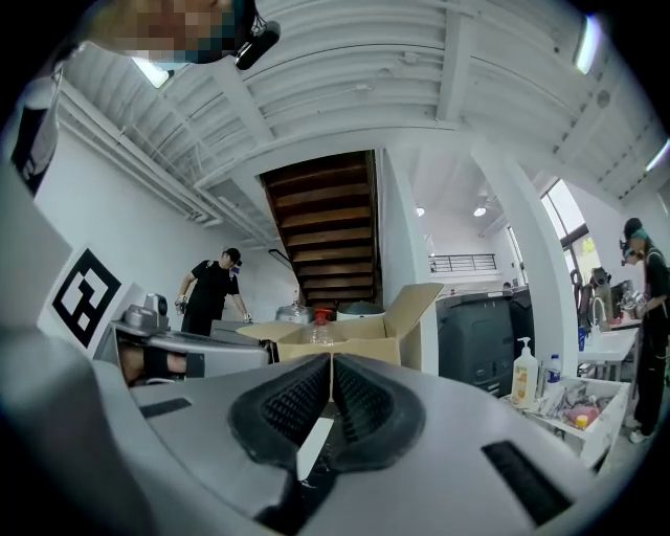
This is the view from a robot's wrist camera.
[request] distance from camera to point (246, 252) (feet)? Digits only.
[reply] 9.4
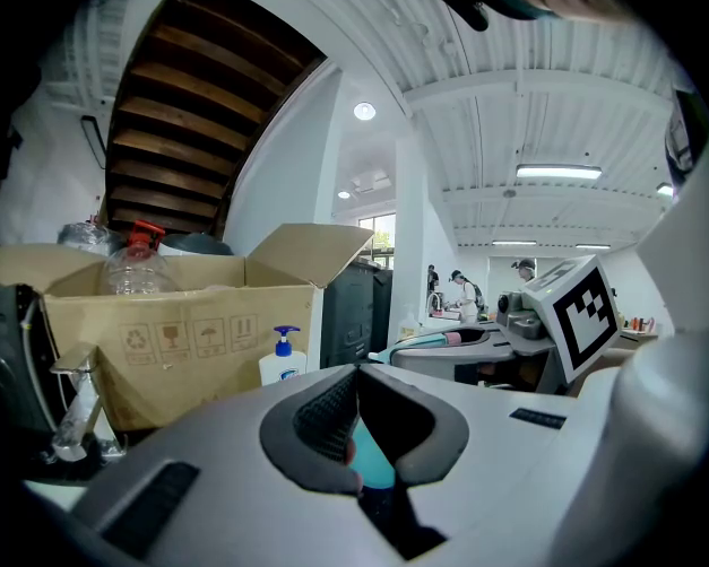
[request] distance from camera to point (457, 215) (feet)? Digits only.
[reply] 11.0
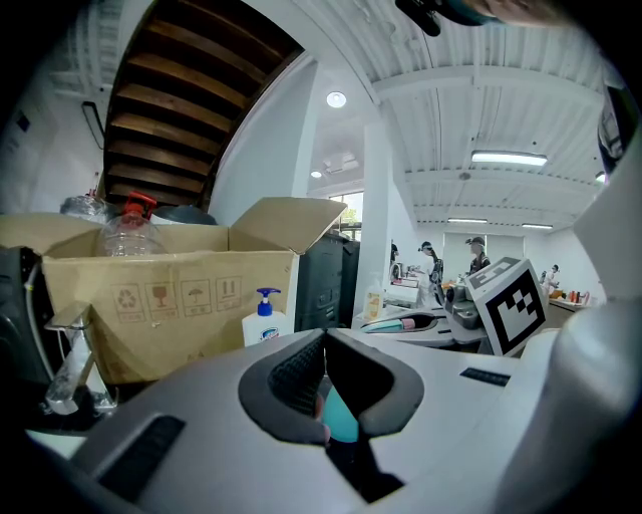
[request] distance from camera to point (225, 279) (feet)? Digits only.
[reply] 0.8
